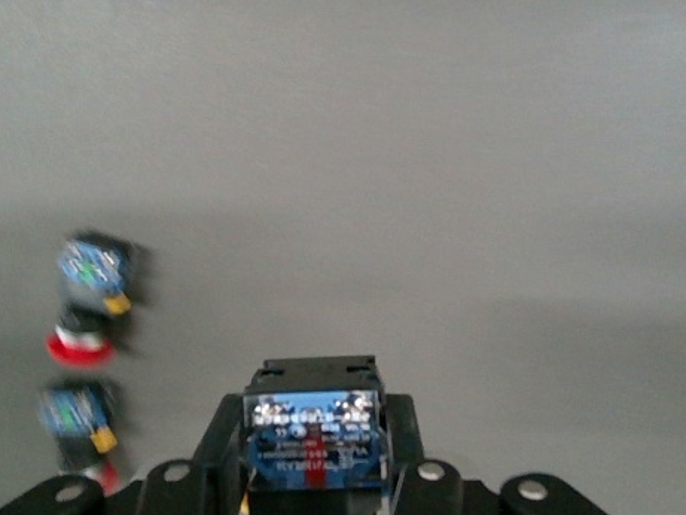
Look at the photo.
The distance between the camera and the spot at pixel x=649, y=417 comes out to 36.9 centimeters.
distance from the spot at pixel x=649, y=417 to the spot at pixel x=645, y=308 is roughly 7.4 centimeters
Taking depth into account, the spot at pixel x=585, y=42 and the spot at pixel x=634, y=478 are 27.9 centimeters apart.
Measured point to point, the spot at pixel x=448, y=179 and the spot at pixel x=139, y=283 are 20.5 centimeters apart.
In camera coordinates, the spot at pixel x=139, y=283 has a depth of 36.9 centimeters.
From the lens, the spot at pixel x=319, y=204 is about 34.7 centimeters away.
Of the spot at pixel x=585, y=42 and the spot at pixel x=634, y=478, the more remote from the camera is the spot at pixel x=634, y=478.
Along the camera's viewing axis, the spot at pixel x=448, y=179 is 33.8 centimeters out.
